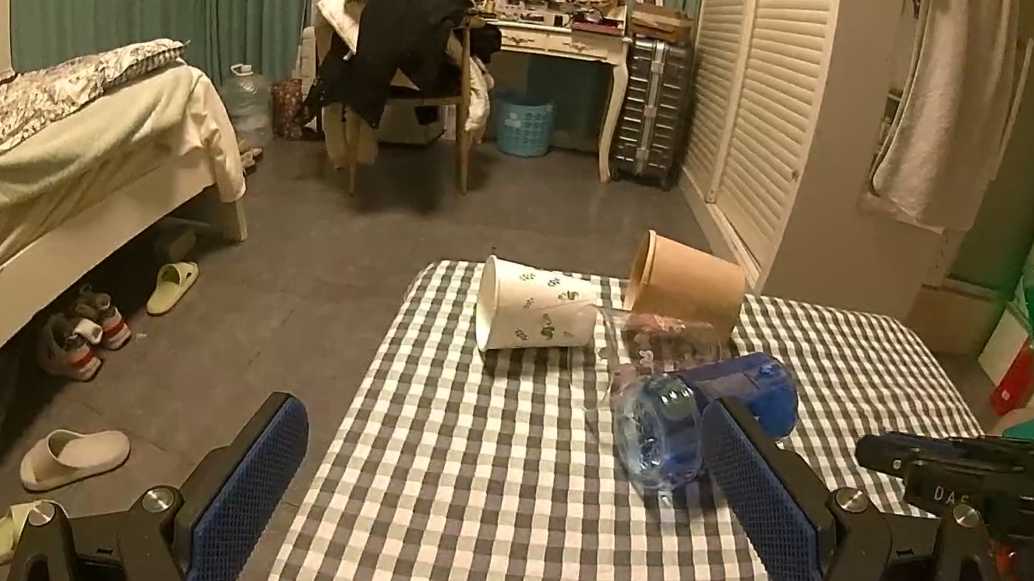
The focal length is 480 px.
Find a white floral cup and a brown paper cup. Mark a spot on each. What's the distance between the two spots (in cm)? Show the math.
White floral cup: at (527, 307), depth ≈ 33.7 cm
Brown paper cup: at (683, 282), depth ≈ 35.2 cm
Offset across the image ≈ 12.3 cm
Depth offset = 35.2 - 33.7 = 1.5 cm
Distance = √(offset across the image² + depth offset²) = √(12.3² + 1.5²) = 12.4 cm
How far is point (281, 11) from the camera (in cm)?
256.1
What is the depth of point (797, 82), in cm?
115.4
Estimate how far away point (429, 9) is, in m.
1.326
